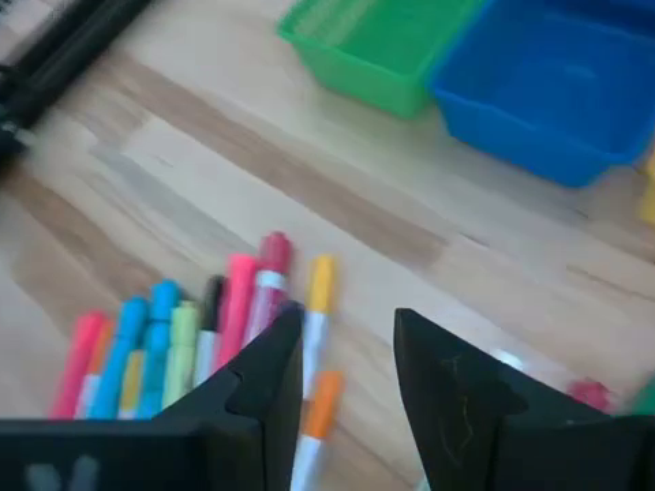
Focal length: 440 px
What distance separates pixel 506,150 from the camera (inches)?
10.9 inches, roughly.

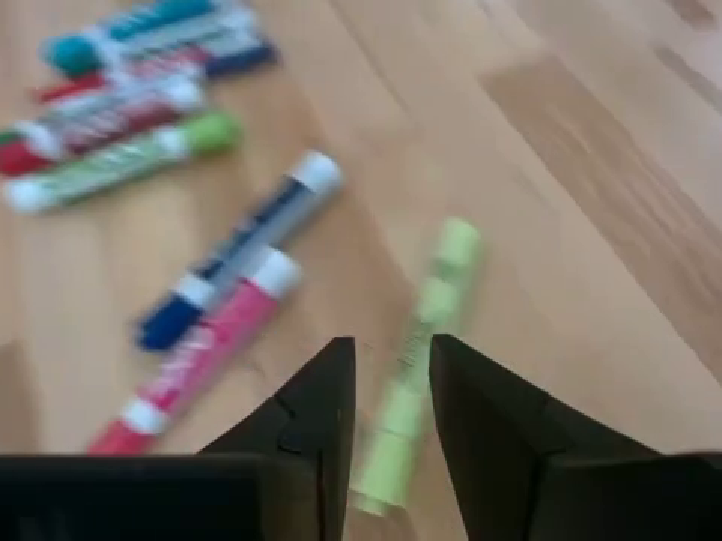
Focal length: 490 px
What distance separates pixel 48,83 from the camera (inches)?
11.9 inches, roughly.

